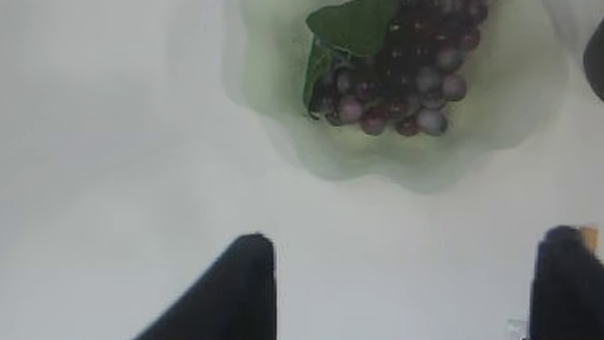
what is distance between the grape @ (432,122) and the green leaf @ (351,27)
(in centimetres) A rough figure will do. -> The distance is about 9 cm.
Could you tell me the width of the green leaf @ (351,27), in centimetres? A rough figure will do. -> I'd estimate 5 cm.
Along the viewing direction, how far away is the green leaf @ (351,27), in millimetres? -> It's 534 mm away.
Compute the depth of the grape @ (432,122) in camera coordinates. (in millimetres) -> Depth: 536 mm.
